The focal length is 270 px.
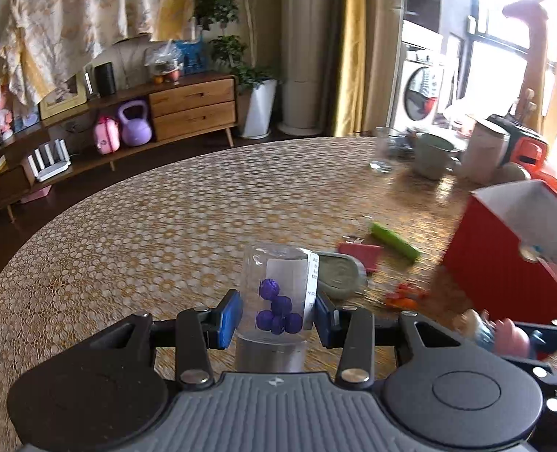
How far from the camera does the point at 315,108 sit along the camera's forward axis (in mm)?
1694

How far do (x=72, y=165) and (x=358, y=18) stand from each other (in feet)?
6.179

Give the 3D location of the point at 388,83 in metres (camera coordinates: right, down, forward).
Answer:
(0.703, -0.909, 1.474)

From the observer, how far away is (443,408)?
4.3 cm

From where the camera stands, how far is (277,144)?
576mm

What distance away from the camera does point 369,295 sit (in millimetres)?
282

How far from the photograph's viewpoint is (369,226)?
374 millimetres

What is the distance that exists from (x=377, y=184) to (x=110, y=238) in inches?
17.51

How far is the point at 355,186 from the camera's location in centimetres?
45.3

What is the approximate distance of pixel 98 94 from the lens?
1.249m

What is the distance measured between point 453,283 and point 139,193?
19.64 inches

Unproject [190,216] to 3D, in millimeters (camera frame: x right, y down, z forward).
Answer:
(-128, -14, 384)

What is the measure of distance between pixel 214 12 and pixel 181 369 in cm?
169.7

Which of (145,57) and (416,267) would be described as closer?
(416,267)

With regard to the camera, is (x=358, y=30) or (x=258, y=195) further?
(x=358, y=30)

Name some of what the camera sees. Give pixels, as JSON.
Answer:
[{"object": "clear bottle", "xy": [280, 297]}]

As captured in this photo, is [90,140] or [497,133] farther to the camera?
[90,140]

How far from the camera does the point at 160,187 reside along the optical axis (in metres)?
0.442
